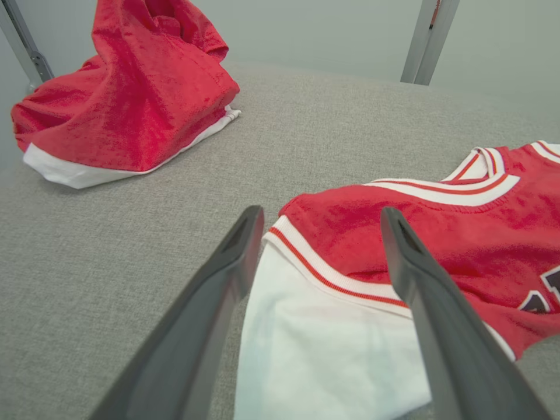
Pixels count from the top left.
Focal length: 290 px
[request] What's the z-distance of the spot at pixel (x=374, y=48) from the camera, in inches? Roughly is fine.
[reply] ~25 in
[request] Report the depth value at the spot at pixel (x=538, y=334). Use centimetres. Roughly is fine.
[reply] ~14 cm
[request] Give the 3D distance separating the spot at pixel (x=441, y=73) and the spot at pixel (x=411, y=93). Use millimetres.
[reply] ~395 mm
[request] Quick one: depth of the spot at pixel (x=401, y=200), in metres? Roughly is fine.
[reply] ~0.17 m
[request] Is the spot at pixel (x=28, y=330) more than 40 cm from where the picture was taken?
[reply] No
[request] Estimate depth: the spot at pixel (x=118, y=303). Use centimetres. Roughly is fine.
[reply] ~18 cm
